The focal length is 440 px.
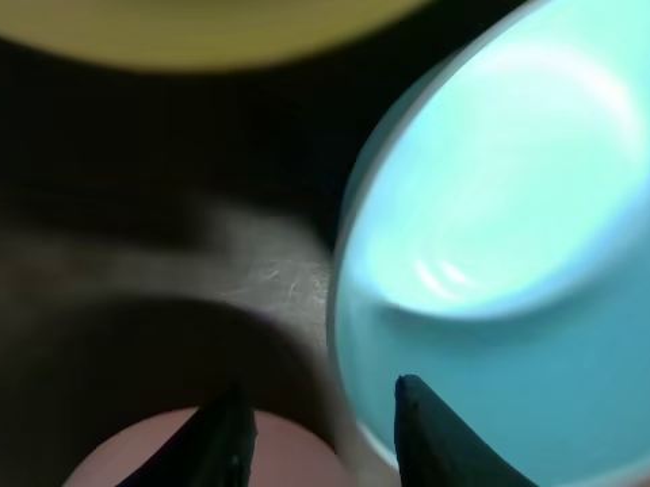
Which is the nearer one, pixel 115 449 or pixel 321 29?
pixel 321 29

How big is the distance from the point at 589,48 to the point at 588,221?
0.156ft

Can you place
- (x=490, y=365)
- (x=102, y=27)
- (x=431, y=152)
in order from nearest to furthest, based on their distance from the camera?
(x=102, y=27)
(x=431, y=152)
(x=490, y=365)

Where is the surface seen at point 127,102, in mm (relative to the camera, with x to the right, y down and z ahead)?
(-44, -31, 96)

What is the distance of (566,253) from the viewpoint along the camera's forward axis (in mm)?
130

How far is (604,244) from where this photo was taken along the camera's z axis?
131 mm

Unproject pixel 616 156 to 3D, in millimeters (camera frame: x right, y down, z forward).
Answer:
(78, -23, 119)

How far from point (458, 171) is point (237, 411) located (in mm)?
78

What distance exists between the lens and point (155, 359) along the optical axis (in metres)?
0.126

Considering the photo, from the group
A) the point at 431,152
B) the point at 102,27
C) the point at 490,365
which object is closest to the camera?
the point at 102,27

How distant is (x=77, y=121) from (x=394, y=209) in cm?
7.7

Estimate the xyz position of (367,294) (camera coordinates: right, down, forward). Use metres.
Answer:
(0.012, 0.014, 0.122)

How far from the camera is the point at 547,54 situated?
103 mm

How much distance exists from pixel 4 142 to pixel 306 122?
68 mm

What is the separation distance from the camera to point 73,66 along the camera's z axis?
0.092 m

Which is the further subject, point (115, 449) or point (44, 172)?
point (115, 449)

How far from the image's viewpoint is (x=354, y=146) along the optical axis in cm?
10.9

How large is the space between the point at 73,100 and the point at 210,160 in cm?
3.1

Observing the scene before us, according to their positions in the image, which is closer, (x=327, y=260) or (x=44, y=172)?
(x=44, y=172)

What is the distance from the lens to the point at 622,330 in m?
0.127

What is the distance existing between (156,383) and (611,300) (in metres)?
0.138

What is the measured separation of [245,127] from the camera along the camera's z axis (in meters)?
0.103

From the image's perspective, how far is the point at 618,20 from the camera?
0.341 ft
